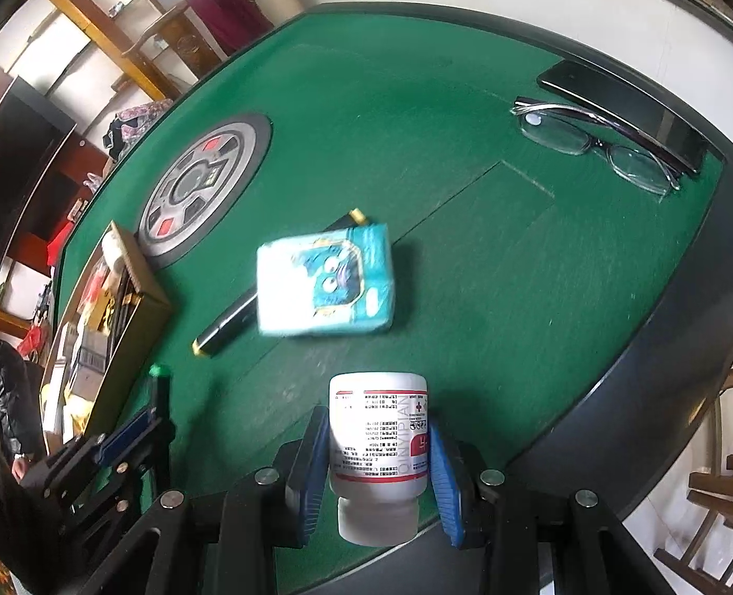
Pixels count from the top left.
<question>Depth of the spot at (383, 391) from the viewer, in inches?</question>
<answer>I'd say 3.8 inches.</answer>
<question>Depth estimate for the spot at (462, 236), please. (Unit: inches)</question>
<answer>Approximately 7.2 inches.</answer>
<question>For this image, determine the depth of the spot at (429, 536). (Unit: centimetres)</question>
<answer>It's about 11.9 centimetres away.</answer>
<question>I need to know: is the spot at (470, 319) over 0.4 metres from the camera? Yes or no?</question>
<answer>no</answer>
